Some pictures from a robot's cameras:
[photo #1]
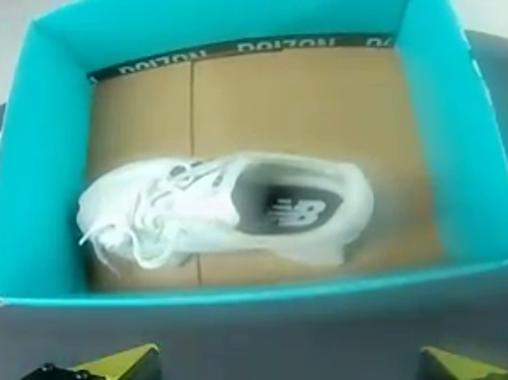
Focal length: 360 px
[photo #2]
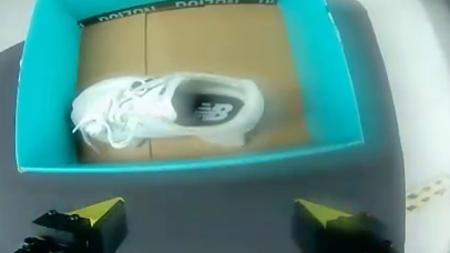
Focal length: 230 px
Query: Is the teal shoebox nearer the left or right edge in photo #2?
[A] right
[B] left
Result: [B] left
